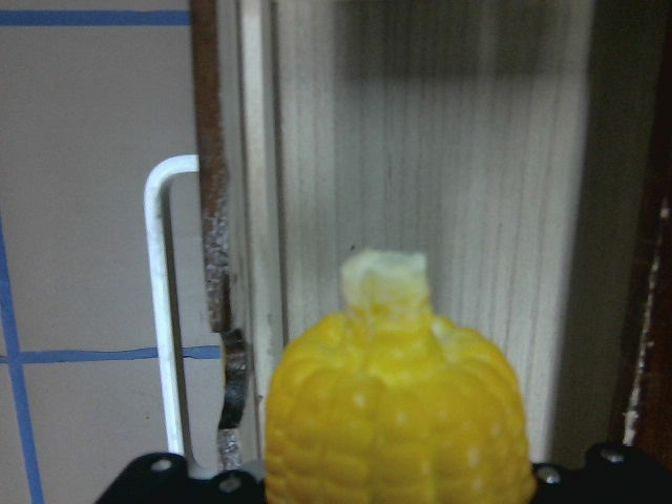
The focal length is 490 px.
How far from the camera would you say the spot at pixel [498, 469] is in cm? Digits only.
9.8
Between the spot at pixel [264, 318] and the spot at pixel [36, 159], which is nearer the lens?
spot at pixel [264, 318]
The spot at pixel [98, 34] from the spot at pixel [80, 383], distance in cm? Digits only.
25.8
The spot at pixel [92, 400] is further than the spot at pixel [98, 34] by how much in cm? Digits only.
5.4
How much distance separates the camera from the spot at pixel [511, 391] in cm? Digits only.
11.2
